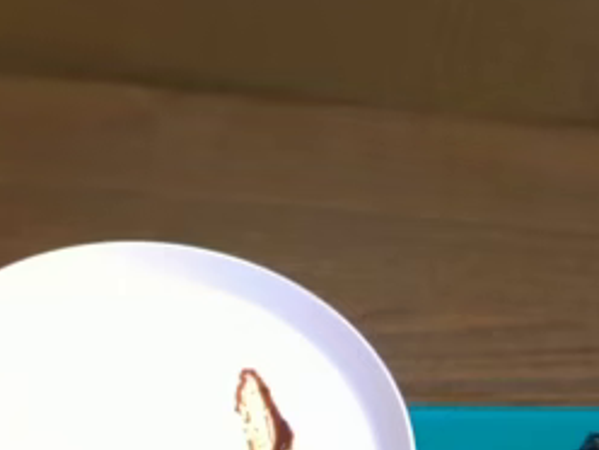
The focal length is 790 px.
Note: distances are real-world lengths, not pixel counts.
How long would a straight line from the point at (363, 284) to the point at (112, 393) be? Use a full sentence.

The vector from the point at (363, 284) to the point at (112, 393) has a length of 16.4 centimetres.

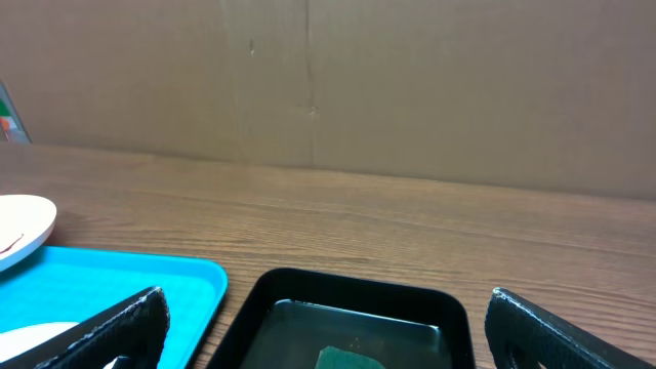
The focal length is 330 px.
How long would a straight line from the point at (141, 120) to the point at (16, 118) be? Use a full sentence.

The vector from the point at (141, 120) to the point at (16, 118) has a length of 39.9 centimetres.

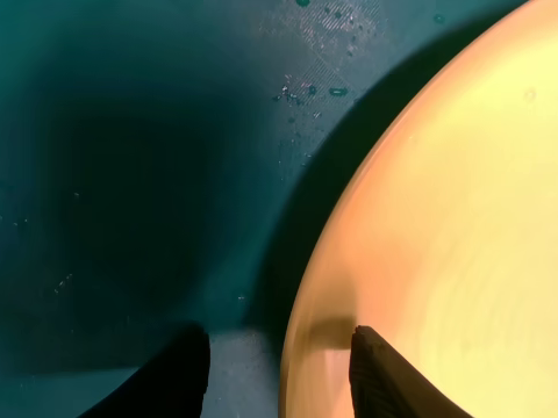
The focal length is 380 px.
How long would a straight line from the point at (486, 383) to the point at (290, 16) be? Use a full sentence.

The vector from the point at (486, 383) to the point at (290, 16) has a length of 11.4 centimetres.

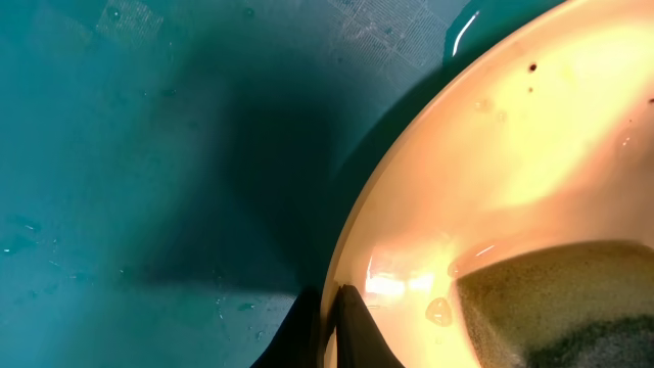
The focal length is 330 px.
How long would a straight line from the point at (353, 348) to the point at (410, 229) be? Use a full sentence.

The vector from the point at (353, 348) to the point at (410, 229) has a length of 4.3 centimetres.

